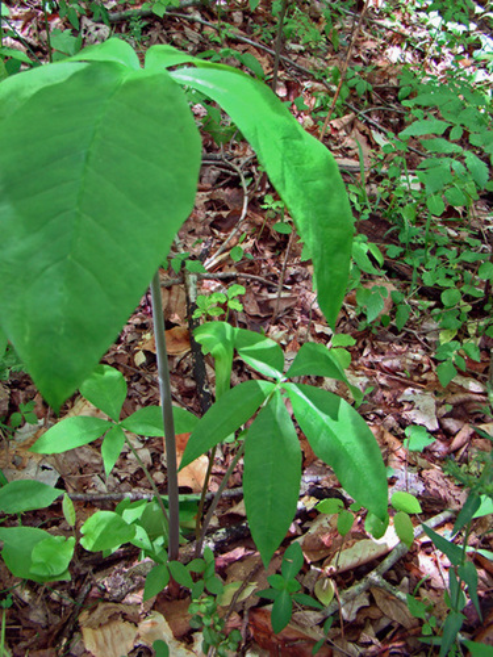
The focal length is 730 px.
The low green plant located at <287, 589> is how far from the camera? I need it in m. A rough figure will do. ~0.63 meters
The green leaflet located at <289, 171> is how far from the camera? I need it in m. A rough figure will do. ~0.39 meters
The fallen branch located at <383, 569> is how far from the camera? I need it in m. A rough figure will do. ~0.74 meters
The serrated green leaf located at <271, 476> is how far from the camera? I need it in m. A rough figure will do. ~0.51 meters
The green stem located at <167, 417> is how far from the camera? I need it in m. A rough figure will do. ~0.56 meters
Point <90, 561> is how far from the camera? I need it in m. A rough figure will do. ~0.73 meters
